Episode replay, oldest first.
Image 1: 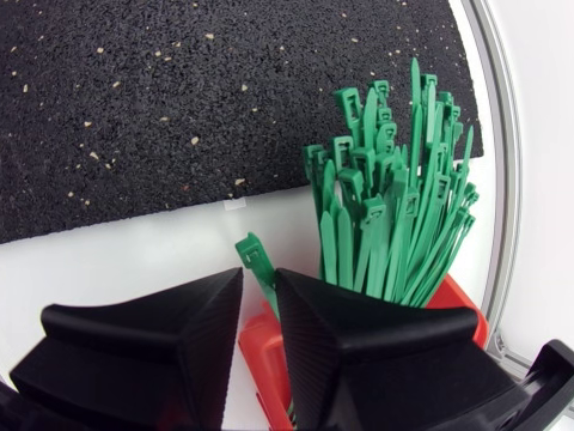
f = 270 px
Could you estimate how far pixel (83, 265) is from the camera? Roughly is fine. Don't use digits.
fourteen centimetres
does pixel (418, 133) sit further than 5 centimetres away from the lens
yes
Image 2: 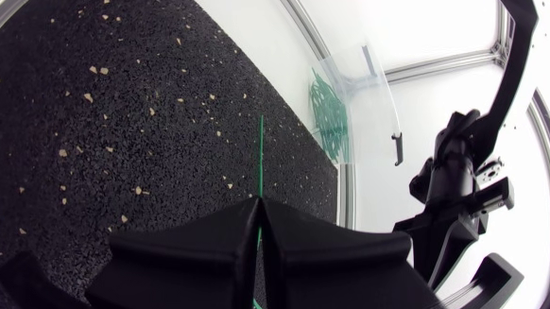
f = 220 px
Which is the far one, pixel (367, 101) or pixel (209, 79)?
pixel (367, 101)
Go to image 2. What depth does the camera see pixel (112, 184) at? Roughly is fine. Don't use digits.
ten centimetres
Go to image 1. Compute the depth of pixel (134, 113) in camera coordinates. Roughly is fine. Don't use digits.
fourteen centimetres
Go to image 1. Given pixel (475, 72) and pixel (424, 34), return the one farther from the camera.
pixel (475, 72)
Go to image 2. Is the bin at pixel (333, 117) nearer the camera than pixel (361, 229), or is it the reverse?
the bin at pixel (333, 117)
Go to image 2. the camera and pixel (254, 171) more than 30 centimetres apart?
no
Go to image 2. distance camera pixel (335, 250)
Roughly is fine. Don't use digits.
four centimetres
